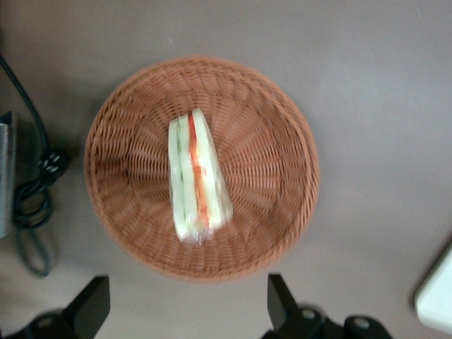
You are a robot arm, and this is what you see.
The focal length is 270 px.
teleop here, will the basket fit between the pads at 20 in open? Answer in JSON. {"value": true}
